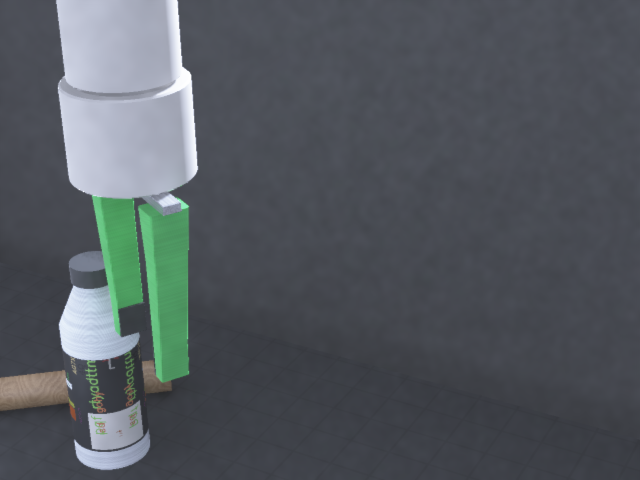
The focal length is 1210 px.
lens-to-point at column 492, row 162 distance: 0.898 m
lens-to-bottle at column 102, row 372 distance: 0.811 m
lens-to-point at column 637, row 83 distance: 0.819 m
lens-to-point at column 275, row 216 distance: 1.021 m
